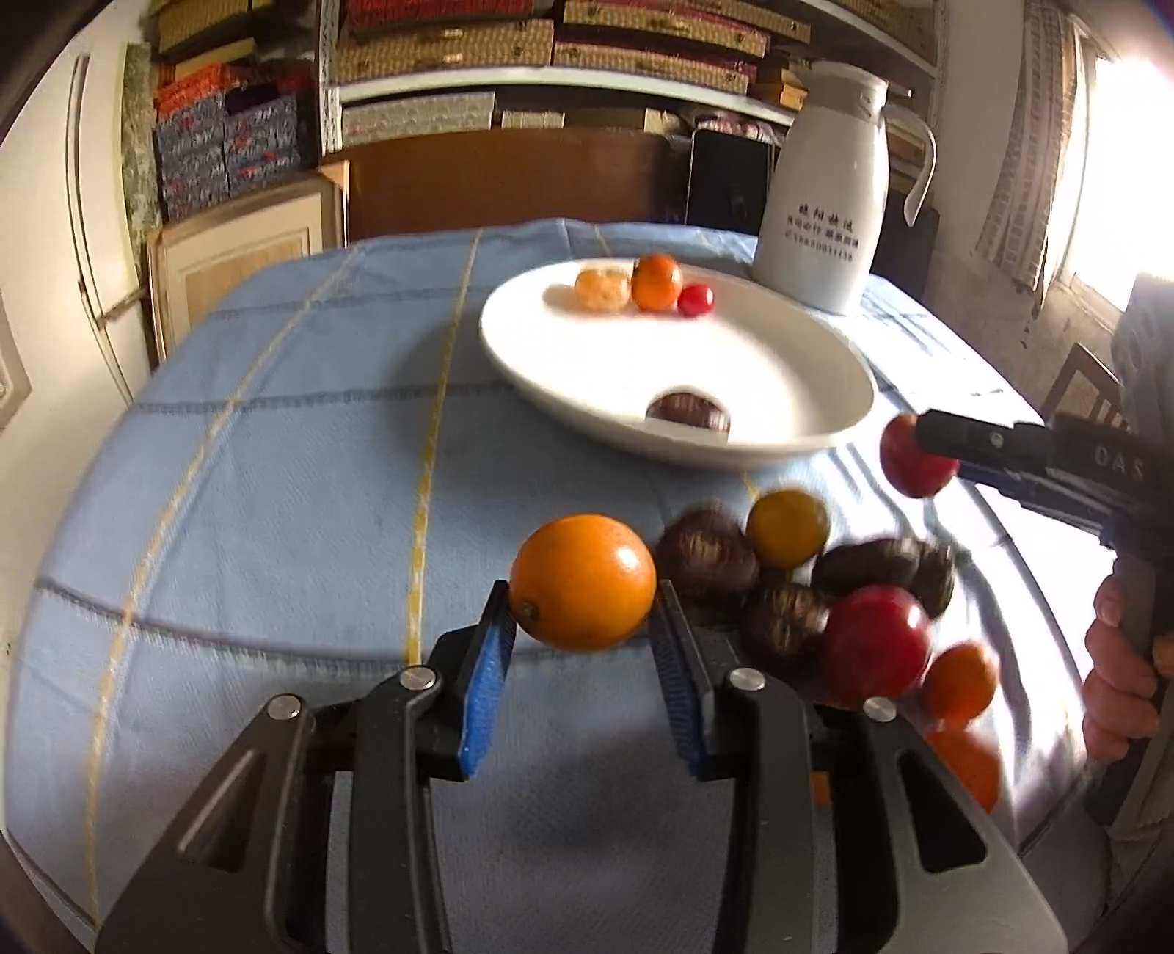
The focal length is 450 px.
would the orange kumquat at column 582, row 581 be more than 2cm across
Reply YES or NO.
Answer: YES.
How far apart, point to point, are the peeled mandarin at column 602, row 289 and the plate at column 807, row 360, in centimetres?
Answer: Around 16.0cm.
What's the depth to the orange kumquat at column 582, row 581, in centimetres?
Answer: Around 9.9cm.
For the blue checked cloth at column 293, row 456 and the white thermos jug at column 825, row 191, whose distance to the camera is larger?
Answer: The white thermos jug.
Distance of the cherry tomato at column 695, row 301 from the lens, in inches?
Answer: Around 12.8in.
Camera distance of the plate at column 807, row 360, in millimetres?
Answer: Around 295mm.
